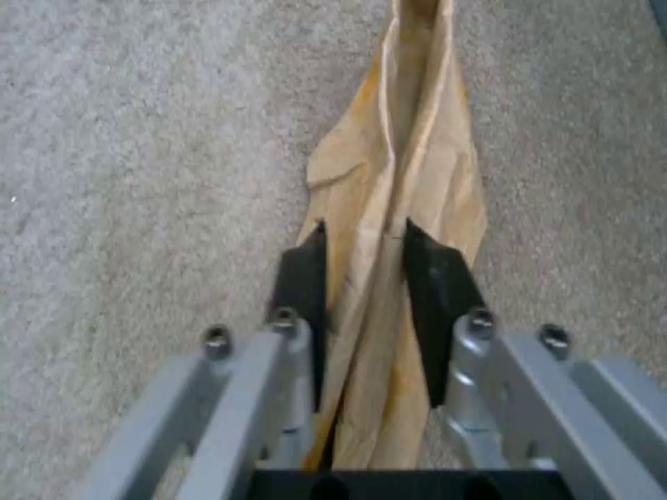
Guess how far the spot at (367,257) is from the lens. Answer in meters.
0.119 meters
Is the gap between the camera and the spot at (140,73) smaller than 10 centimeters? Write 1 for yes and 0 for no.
0
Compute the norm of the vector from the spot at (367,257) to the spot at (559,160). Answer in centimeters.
14.3 centimeters
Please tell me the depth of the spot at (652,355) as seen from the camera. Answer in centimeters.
17.1 centimeters
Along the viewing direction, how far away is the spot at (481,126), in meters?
0.189 meters
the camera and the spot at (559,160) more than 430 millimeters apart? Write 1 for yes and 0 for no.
0
